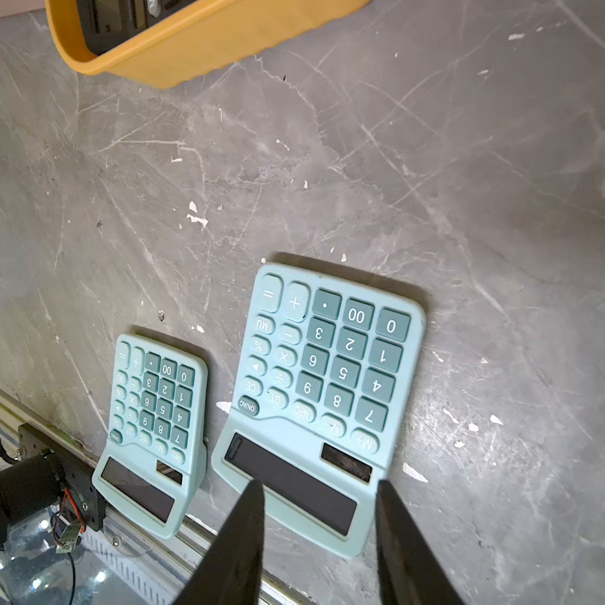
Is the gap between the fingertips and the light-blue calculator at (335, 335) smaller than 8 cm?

no

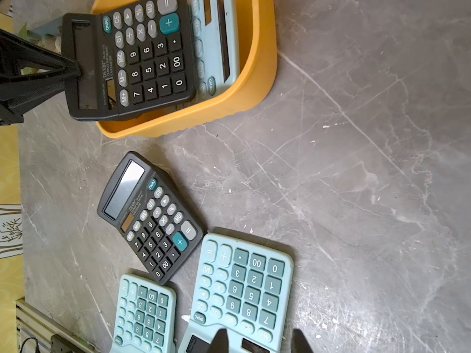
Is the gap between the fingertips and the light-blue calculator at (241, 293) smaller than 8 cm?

no

